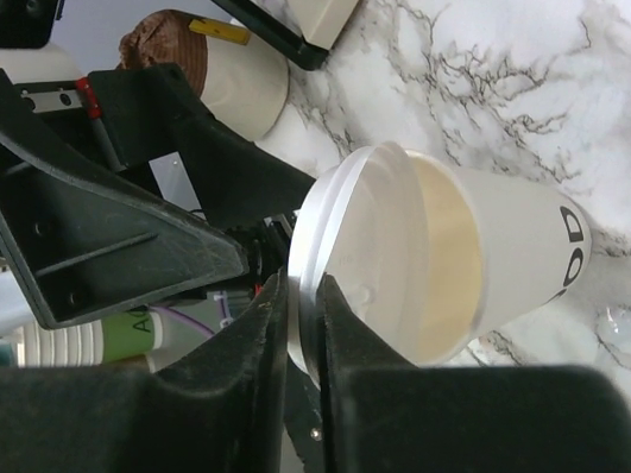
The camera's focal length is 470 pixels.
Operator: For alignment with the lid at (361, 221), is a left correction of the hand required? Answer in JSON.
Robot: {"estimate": false}
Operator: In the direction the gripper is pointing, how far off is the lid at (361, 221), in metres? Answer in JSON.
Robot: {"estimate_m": 0.012}
